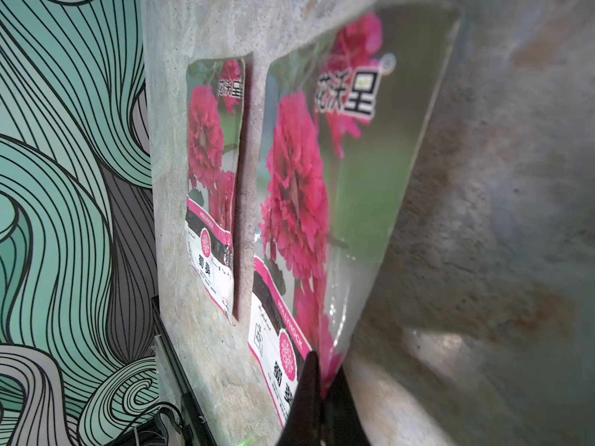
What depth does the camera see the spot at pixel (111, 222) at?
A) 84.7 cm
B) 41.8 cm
B
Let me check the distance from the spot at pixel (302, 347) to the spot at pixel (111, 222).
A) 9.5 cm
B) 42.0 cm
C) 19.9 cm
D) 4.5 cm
B
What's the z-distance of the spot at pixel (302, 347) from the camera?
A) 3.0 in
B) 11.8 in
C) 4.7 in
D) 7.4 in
C
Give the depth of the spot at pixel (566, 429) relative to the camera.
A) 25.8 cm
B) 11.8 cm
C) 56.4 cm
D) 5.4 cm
D
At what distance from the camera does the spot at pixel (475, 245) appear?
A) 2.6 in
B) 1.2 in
A
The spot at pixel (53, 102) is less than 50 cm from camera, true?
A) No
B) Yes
B
